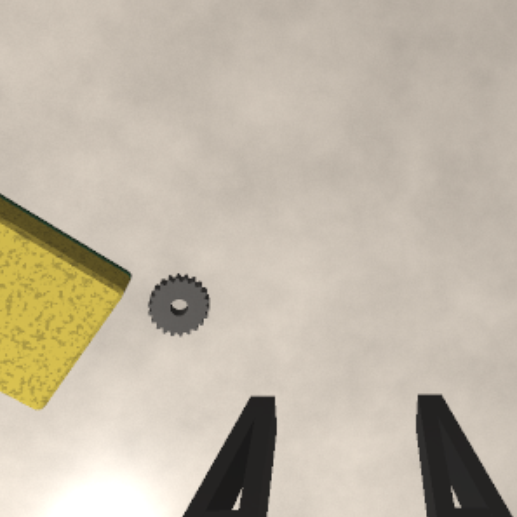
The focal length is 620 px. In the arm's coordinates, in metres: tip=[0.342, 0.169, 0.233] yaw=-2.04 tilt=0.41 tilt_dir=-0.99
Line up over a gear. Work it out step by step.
Gear: pixel (173, 315)
Spot straight below the gripper: (256, 228)
Error right in the picture: about -0.044 m
Error up in the picture: about -0.041 m
Picture right, in the arm's axes = (cos(yaw), sin(yaw)) = (cos(-2.04), sin(-2.04)) = (-0.452, -0.892)
Picture up, in the arm's axes = (-sin(yaw), cos(yaw)) = (0.892, -0.452)
Move = error right * picture right + error up * picture up = -0.044 * (-0.452, -0.892) + (-0.041) * (0.892, -0.452) = (-0.017, 0.058) m
New position = tip + move = (0.342, 0.169) + (-0.017, 0.058) = (0.325, 0.227) m
Distance to move = sqrt((-0.017)^2 + 0.058^2) = 0.060 m
Lined up before the move (within 0.02 m)? 0.060 >= 0.02, so no
